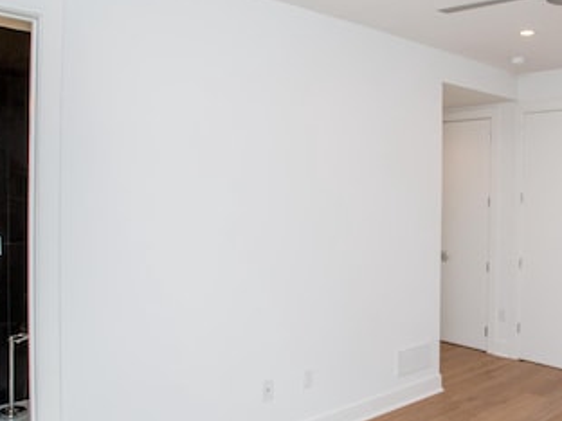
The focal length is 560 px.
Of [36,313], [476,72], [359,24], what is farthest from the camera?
[476,72]

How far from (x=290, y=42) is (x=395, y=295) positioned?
189cm

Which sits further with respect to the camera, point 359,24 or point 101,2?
point 359,24

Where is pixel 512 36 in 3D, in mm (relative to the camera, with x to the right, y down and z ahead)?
(1609, -1208, 3709)

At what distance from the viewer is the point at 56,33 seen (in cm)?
261

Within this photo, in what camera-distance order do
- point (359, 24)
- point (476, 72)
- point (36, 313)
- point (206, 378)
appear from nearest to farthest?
point (36, 313) → point (206, 378) → point (359, 24) → point (476, 72)

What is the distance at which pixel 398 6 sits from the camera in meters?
3.24

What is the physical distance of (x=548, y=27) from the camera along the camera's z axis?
3448 mm

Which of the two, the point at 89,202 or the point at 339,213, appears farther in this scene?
the point at 339,213

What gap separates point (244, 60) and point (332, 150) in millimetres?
805

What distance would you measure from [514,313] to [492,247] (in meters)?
0.65

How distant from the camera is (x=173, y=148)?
2.95 m

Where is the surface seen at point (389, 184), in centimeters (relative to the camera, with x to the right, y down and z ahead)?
(78, -19, 392)

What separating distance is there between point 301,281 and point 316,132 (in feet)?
3.03

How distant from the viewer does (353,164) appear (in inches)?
146

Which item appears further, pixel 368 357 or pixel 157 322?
pixel 368 357

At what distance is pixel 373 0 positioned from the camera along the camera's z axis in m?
3.18

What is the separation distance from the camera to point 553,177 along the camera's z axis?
4.72 meters

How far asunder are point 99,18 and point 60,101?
0.44 meters

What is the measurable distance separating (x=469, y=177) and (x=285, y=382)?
9.88ft

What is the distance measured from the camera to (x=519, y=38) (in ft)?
12.3

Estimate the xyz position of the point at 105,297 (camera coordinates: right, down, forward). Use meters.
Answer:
(-0.79, 0.40, 2.77)

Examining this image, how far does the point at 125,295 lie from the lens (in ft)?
9.26
